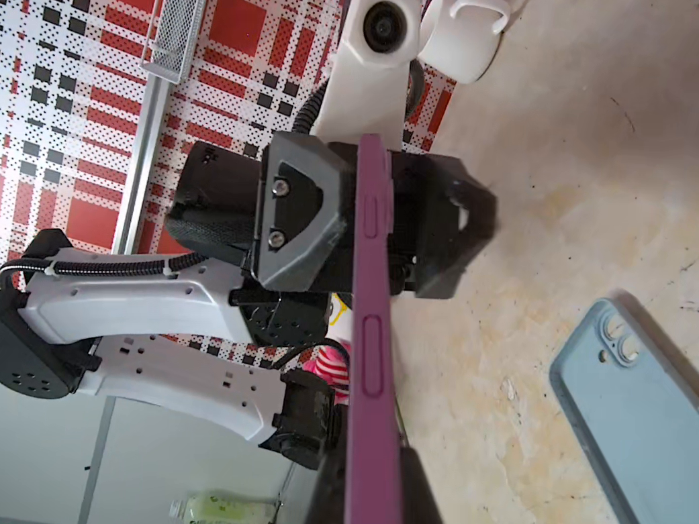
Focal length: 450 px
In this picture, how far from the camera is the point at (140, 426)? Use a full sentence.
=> The distance from the camera to the point at (140, 426) is 95.9 centimetres.
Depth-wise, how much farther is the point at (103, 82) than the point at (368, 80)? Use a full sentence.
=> The depth of the point at (103, 82) exceeds that of the point at (368, 80) by 46.0 centimetres.
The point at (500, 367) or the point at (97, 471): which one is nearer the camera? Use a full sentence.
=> The nearer to the camera, of the point at (500, 367) and the point at (97, 471), is the point at (500, 367).
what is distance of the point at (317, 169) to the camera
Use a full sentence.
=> The distance from the camera to the point at (317, 169) is 16.1 centimetres.
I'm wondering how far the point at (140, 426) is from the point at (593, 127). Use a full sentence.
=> Taking depth into account, the point at (593, 127) and the point at (140, 426) are 95.9 centimetres apart.
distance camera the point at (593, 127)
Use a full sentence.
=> By my estimate, the point at (593, 127) is 34.7 centimetres from the camera.
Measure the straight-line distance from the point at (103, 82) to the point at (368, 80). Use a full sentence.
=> The vector from the point at (103, 82) to the point at (368, 80) has a length of 61.9 centimetres.
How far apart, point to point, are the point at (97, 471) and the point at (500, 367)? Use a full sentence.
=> In the real scene, the point at (97, 471) and the point at (500, 367) are separated by 94.7 centimetres, point to point.
